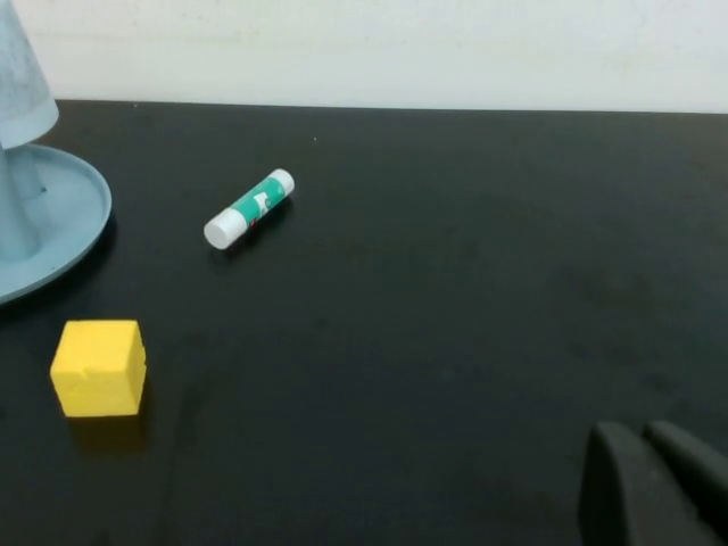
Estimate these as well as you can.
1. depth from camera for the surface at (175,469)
298 mm
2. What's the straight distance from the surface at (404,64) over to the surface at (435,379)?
299 mm
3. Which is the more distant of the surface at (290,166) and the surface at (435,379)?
the surface at (290,166)
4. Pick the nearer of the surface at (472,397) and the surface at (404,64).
the surface at (472,397)
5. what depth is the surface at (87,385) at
303 mm
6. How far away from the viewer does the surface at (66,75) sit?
533 mm
